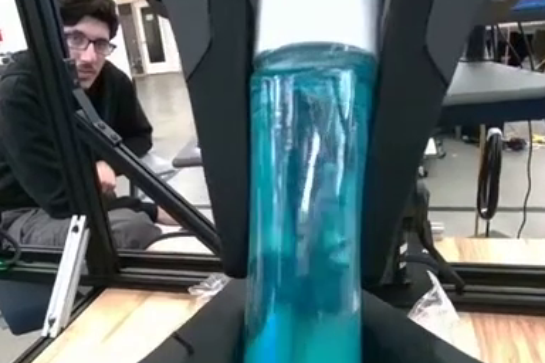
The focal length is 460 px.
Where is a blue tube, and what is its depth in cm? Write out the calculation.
Pixel: (311, 84)
Endpoints: (250, 256), (358, 260)
Size in the image = sqrt((358 - 250)**2 + (260 - 256)**2) = 108 px
Actual size ~ 1.8 cm
Distance from the camera = focal length * actual size / size in the image = 460 * 1.8 / 108 = 7.7 cm
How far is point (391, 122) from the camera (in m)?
0.077
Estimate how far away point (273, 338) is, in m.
0.073
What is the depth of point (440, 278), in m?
0.519
